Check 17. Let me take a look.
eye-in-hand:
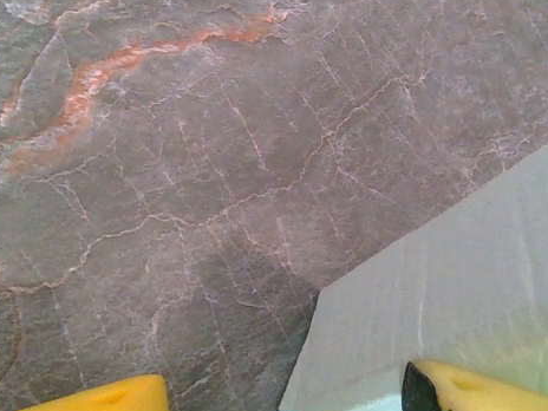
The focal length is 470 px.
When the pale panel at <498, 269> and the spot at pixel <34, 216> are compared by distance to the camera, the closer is the pale panel at <498, 269>.
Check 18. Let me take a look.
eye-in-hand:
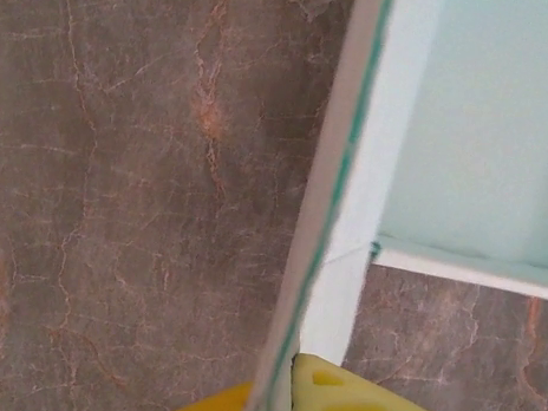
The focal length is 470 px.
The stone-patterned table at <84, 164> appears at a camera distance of 20.0 centimetres.
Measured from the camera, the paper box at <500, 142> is 21.1 centimetres away.
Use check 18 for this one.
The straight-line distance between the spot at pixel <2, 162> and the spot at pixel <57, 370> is 9.5 centimetres.
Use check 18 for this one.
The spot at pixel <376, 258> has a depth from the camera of 20.7 centimetres.
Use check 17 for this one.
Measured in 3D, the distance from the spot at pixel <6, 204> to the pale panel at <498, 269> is 10.9 centimetres.
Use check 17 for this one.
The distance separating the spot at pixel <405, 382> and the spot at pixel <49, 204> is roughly 9.2 centimetres.
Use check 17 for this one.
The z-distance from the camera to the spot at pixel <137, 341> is 11.8 centimetres.
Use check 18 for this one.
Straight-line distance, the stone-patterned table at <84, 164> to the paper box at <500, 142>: 18.5 centimetres.
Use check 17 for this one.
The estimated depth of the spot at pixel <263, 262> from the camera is 14.1 centimetres.
